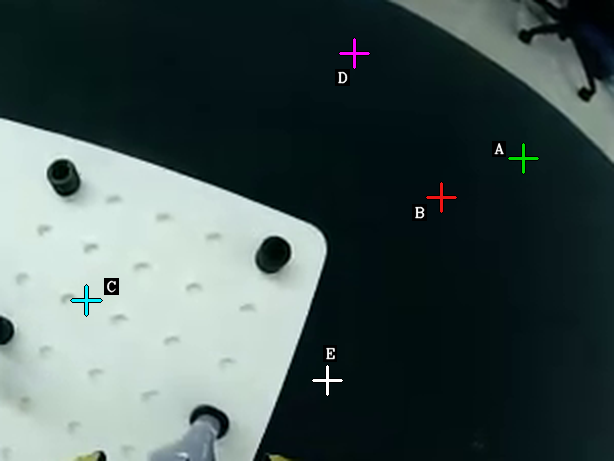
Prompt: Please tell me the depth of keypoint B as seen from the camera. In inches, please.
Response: 7.8in

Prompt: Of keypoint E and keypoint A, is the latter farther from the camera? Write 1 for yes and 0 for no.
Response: 1

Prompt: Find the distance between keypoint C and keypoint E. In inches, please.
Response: 3.6in

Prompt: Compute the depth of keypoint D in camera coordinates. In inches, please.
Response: 8.5in

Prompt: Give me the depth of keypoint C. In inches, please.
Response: 5.1in

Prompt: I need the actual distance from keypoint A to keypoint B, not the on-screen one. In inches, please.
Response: 3.1in

